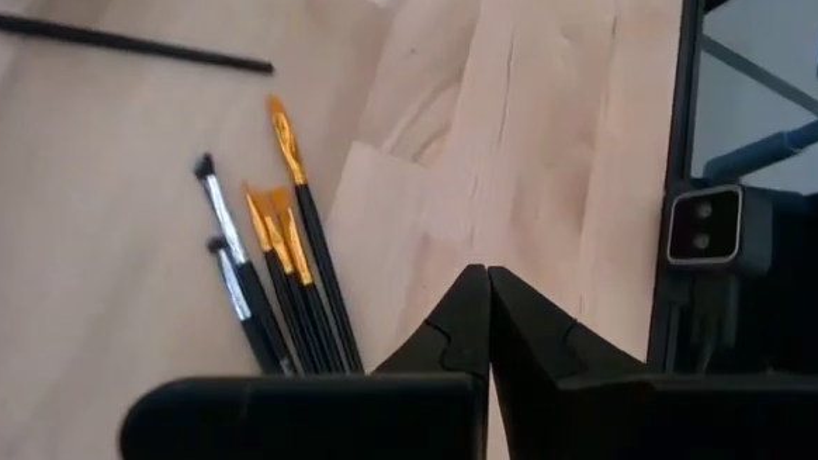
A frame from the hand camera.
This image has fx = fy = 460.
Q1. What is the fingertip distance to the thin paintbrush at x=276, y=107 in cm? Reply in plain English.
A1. 15.8 cm away.

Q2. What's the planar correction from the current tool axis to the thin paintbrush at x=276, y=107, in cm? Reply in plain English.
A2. Move the gripper 9.2 cm left and 2.7 cm up.

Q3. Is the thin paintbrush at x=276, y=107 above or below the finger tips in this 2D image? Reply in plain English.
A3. In the 2D image, the thin paintbrush at x=276, y=107 is above the finger tips.

